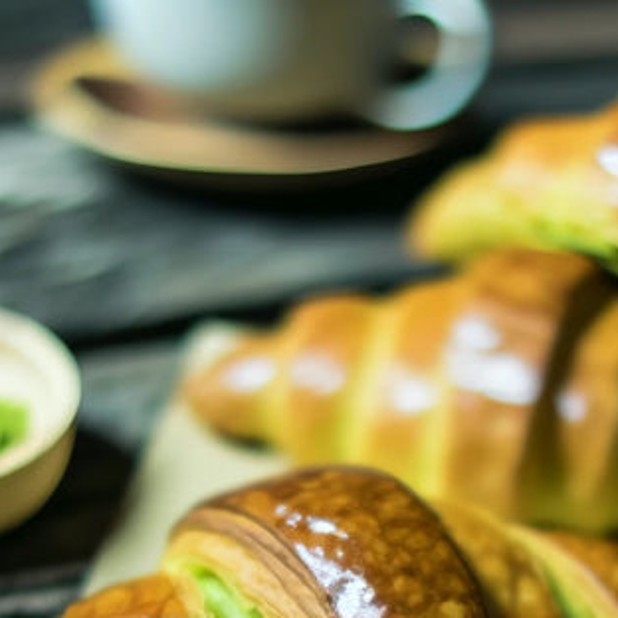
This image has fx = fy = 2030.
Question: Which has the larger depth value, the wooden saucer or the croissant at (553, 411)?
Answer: The wooden saucer.

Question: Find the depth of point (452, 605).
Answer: ~36.5 centimeters.

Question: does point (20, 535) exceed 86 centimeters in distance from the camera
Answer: Nope.

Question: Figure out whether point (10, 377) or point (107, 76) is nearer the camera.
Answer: Point (10, 377).

